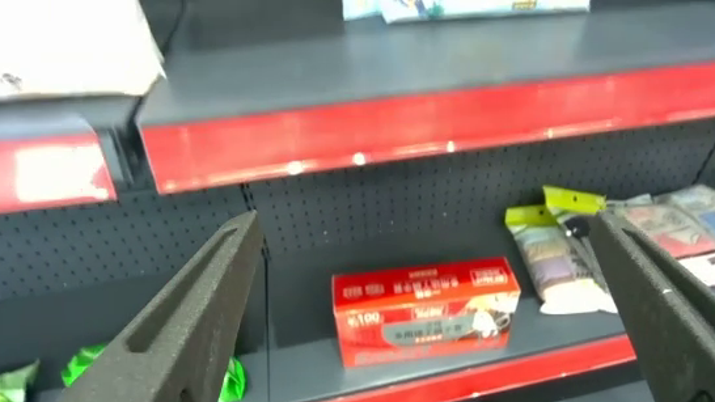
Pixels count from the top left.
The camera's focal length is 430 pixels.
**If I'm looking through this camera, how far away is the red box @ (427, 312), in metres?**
0.550 m, roughly.

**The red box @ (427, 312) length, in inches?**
I make the red box @ (427, 312) about 9.3 in.

